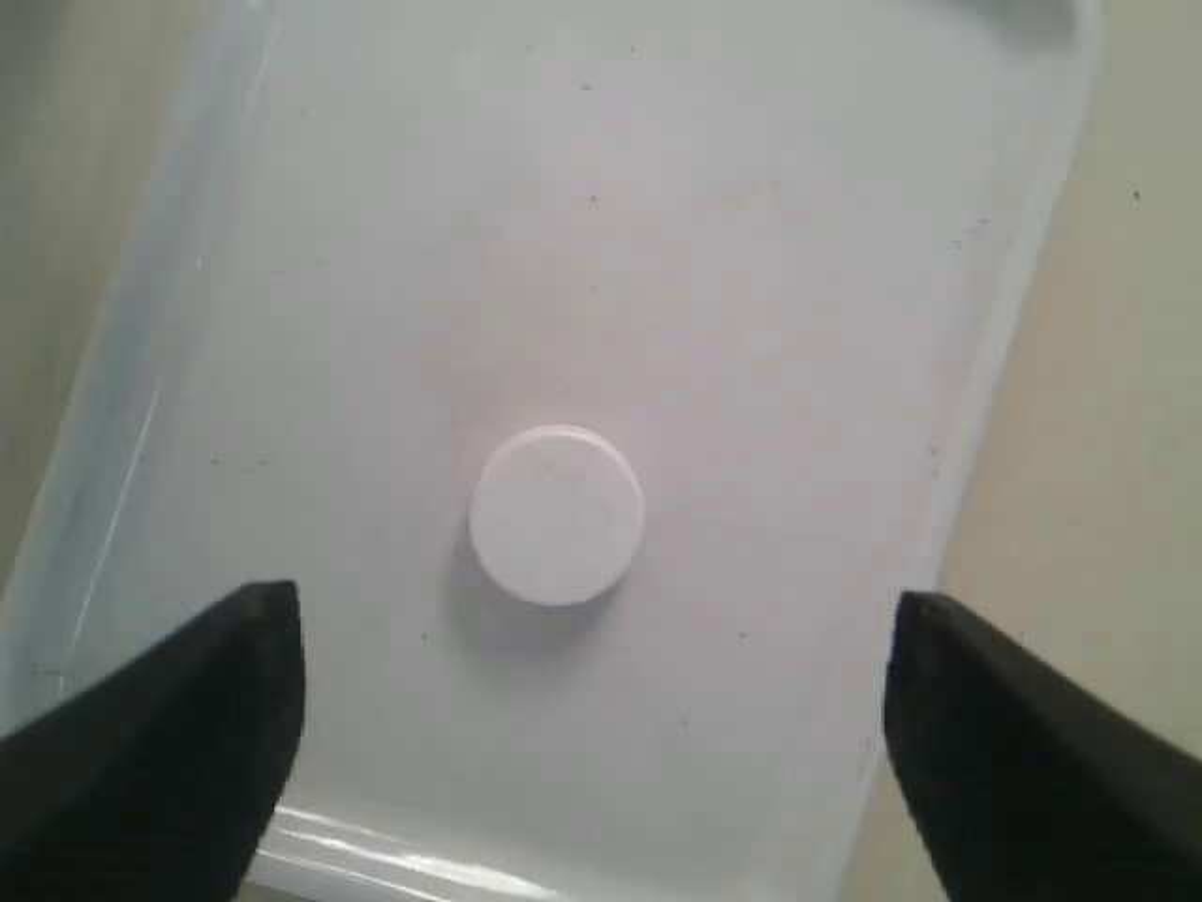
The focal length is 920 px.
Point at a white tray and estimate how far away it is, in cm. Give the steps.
Location: (724, 235)
Edges: (125, 265), (949, 529)
Size in pixels = √((949 − 125)² + (529 − 265)²) = 865 px
True size ≈ 19.9 cm
Distance from the camera = focal length × true size ÷ size in pixels = 920 × 19.9 ÷ 865 = 21.2 cm
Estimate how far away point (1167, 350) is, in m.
0.227
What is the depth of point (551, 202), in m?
0.214
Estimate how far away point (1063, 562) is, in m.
0.225
